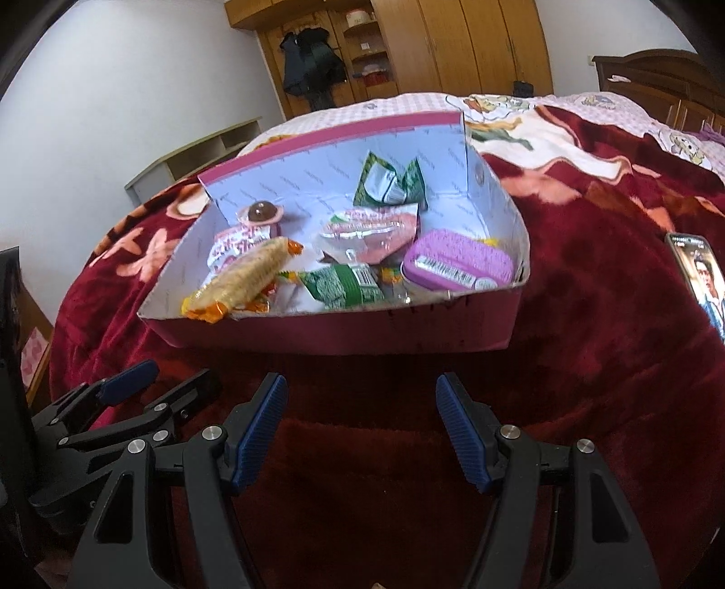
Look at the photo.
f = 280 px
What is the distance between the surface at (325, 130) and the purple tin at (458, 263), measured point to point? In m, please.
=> 0.169 metres
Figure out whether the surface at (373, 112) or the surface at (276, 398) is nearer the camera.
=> the surface at (276, 398)
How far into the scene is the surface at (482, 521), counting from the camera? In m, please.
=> 0.081 metres
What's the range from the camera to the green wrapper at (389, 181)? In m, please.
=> 0.198 metres
